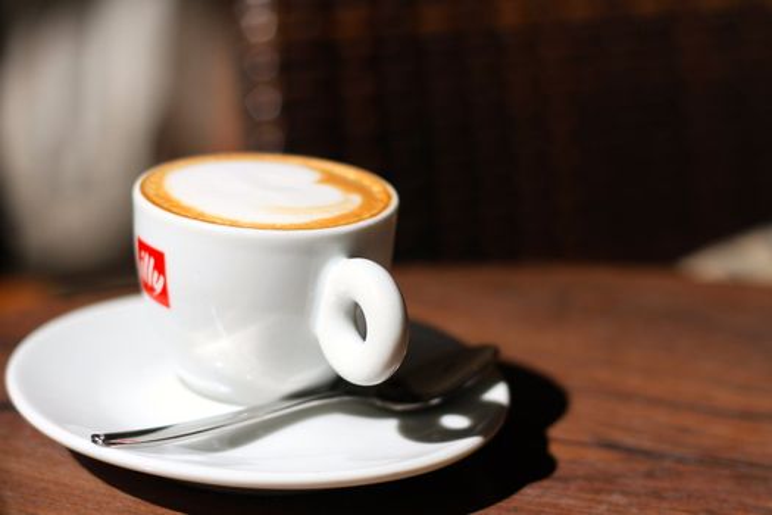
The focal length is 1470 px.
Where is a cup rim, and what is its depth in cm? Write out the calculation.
Pixel: (258, 231)
Endpoints: (134, 196), (396, 211)
Apparent span = sqrt((396 - 134)**2 + (211 - 196)**2) = 262 px
Real span ~ 8.2 cm
Depth = focal length * real span / apparent span = 1470 * 8.2 / 262 = 46.0 cm
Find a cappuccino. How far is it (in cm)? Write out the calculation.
Pixel: (266, 192)
Endpoints: (140, 186), (390, 197)
Apparent span = sqrt((390 - 140)**2 + (197 - 186)**2) = 250 px
Real span ~ 8.0 cm
Depth = focal length * real span / apparent span = 1470 * 8.0 / 250 = 47.0 cm
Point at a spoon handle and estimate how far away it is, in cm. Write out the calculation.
Pixel: (212, 423)
Endpoints: (91, 440), (347, 396)
Apparent span = sqrt((347 - 91)**2 + (440 - 396)**2) = 260 px
Real span ~ 7.7 cm
Depth = focal length * real span / apparent span = 1470 * 7.7 / 260 = 43.5 cm
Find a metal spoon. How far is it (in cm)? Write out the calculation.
Pixel: (380, 396)
Endpoints: (91, 440), (491, 367)
Apparent span = sqrt((491 - 91)**2 + (440 - 367)**2) = 407 px
Real span ~ 13.2 cm
Depth = focal length * real span / apparent span = 1470 * 13.2 / 407 = 47.7 cm
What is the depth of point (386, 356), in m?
0.427
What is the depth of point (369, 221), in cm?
45.2
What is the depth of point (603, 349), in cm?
57.5
